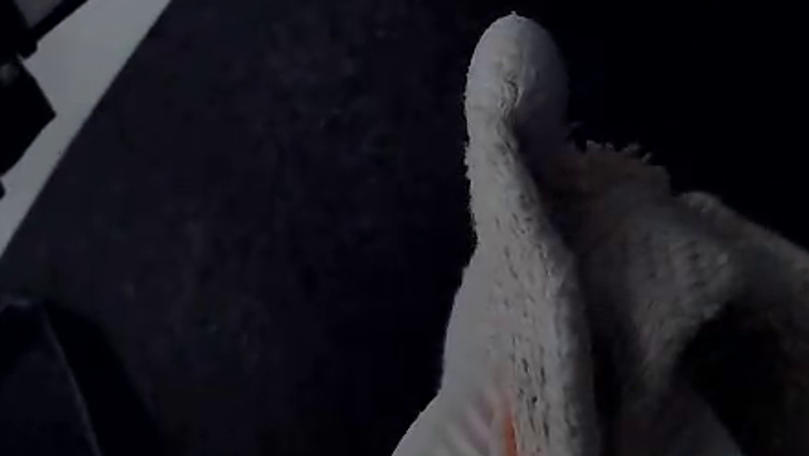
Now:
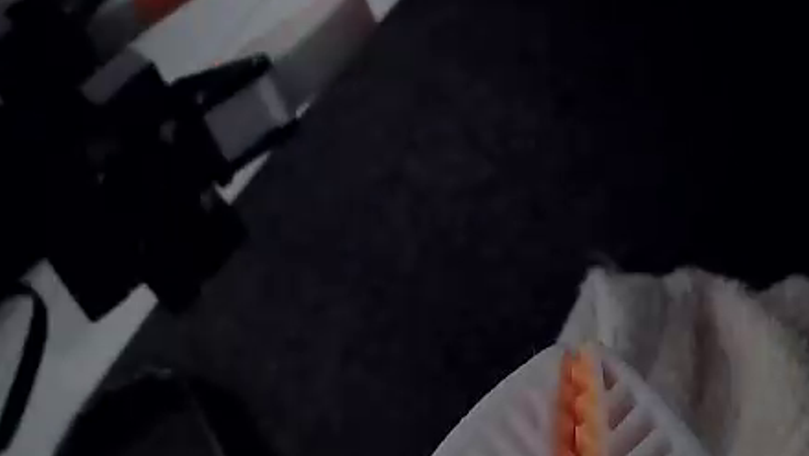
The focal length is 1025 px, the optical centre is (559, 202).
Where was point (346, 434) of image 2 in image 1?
[204, 366]
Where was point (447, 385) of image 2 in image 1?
[307, 310]
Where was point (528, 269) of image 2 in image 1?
[393, 176]
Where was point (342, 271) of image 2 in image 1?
[199, 181]
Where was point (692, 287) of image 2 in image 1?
moved
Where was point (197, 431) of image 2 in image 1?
[58, 362]
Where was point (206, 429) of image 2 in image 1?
[64, 362]
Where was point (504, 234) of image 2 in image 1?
[367, 136]
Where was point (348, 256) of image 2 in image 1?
[204, 164]
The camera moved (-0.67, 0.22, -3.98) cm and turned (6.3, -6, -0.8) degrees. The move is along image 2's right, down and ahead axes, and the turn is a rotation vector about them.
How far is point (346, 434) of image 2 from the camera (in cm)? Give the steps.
In image 1: (204, 366)
Lens distortion: too large to triangulate
Estimated depth: about 34.8 cm
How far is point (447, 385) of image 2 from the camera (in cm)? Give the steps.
In image 1: (307, 310)
Lens distortion: too large to triangulate
Estimated depth: about 32.8 cm
